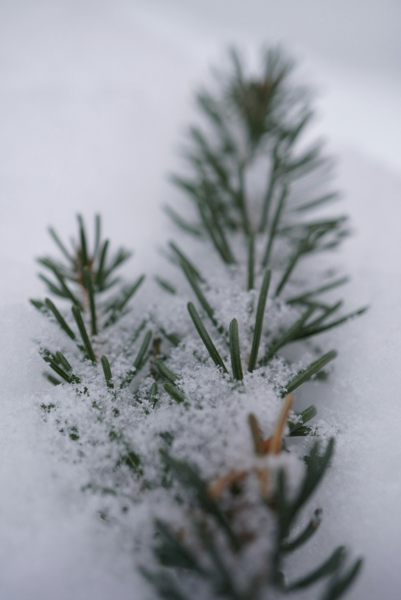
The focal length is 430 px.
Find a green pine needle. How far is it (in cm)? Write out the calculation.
Position in the image: (258, 320)
Edges: (250, 371), (268, 269)
Size in pixels = √((268 - 250)² + (371 - 269)²) = 104 px
Physical size ≈ 1.7 cm
Distance = focal length · physical size / size in pixels = 430 · 1.7 / 104 = 7.0 cm
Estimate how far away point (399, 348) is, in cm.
7.8
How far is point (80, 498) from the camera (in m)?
0.059
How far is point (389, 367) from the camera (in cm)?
7.6
